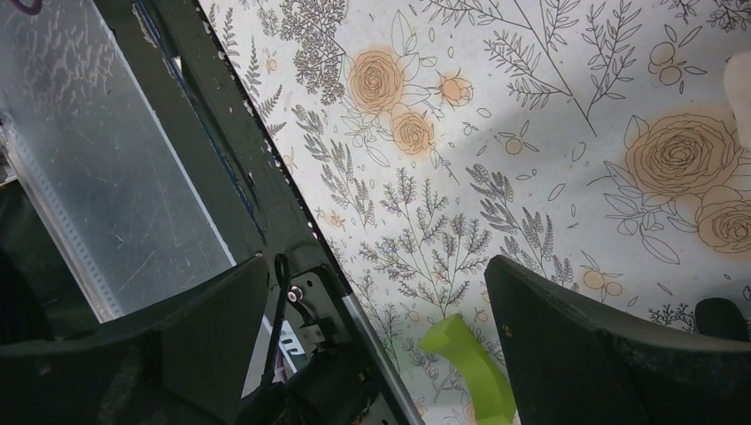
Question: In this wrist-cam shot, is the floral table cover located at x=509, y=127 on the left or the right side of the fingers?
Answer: Right.

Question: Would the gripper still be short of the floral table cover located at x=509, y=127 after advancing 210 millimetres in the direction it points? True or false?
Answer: False.

